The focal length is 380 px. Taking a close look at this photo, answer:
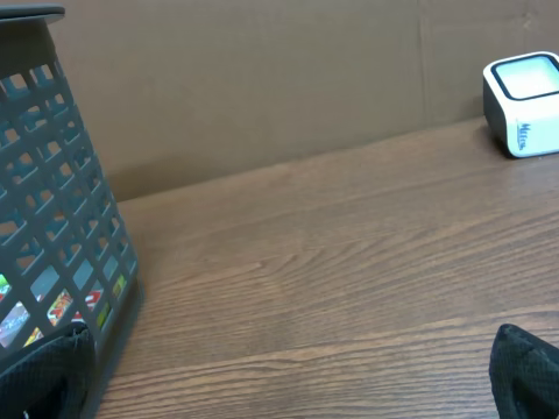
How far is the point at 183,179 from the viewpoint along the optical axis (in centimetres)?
67.6

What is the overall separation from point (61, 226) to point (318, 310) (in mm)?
219

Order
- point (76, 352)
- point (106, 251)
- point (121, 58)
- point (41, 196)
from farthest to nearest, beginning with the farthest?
point (121, 58), point (106, 251), point (41, 196), point (76, 352)

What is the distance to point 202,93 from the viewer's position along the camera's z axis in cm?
60.1

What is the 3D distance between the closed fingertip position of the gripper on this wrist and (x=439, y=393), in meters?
0.196

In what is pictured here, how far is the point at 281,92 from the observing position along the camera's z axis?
0.590 metres

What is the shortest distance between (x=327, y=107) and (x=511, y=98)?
0.255 meters

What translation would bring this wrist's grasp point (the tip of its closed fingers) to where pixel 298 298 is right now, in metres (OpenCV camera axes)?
(0.017, 0.048, 0.255)

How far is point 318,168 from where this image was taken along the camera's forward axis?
0.577m

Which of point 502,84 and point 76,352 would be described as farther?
point 502,84

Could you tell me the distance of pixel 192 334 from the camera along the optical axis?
0.348 meters

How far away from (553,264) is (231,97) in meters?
0.478

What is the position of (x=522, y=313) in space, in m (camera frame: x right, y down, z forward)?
(0.179, 0.077, 0.272)

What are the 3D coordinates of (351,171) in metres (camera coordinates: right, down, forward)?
(0.102, -0.054, 0.536)

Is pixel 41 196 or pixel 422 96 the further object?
pixel 422 96

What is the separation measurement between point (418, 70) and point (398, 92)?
4.1 cm

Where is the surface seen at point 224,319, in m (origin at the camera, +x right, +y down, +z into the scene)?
(-0.051, 0.102, 0.353)

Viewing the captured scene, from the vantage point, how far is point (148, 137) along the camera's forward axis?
0.643 metres

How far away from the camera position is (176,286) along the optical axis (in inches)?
16.40

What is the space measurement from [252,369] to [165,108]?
0.461 meters

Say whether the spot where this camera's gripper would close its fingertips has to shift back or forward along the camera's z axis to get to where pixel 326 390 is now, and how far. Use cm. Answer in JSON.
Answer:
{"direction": "forward", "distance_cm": 16.9}

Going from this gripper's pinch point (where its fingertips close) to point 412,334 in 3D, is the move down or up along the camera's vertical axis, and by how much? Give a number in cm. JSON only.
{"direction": "down", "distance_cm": 6.1}

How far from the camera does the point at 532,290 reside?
0.285 meters

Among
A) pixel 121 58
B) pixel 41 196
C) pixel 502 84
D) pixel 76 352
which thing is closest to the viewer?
pixel 76 352

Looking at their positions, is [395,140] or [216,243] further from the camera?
[395,140]

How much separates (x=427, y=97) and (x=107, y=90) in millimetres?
505

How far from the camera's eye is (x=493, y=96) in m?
0.463
